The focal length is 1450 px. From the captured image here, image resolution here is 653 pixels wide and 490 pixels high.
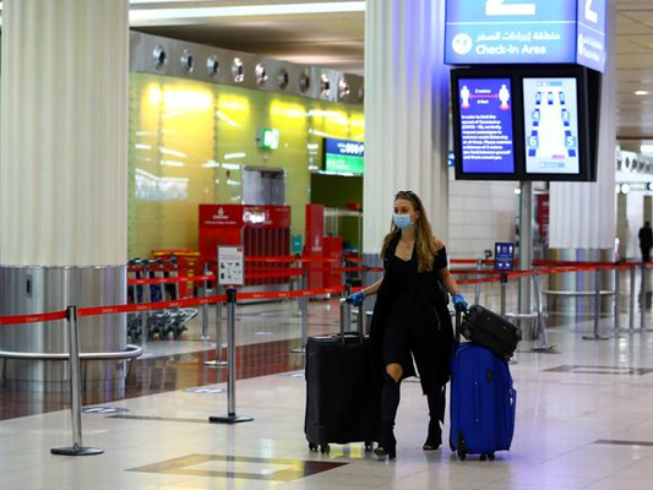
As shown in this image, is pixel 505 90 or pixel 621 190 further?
pixel 621 190

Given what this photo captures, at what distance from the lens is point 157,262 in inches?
787

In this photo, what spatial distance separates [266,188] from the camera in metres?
27.9

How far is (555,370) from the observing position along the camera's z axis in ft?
46.2

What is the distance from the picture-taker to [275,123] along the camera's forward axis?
27.8 m

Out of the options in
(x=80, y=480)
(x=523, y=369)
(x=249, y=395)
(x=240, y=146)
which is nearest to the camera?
(x=80, y=480)

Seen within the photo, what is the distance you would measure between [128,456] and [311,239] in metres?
18.7

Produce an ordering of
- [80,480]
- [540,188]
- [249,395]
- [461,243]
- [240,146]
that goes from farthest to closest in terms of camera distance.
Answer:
[540,188], [461,243], [240,146], [249,395], [80,480]

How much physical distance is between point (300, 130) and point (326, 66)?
7.33 m

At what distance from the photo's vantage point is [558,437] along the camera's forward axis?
9.48 metres

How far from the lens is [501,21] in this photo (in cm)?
1563

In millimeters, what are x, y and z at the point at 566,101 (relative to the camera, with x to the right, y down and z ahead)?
(2646, -1587, 15929)

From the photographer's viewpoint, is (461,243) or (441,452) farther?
(461,243)

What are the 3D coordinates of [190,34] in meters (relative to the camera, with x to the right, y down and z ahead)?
(-2.76, -4.26, 29.49)

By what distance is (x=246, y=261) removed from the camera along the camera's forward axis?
25.2m

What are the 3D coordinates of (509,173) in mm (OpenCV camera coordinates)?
(2047, -804, 16224)

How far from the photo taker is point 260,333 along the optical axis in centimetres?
1868

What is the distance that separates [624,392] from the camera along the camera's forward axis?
12.1 metres

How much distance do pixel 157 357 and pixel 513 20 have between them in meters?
5.25

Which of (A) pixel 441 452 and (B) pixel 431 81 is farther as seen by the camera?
(B) pixel 431 81

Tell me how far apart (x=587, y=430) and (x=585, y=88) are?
677 cm

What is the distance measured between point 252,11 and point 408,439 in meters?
17.5

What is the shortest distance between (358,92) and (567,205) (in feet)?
27.9
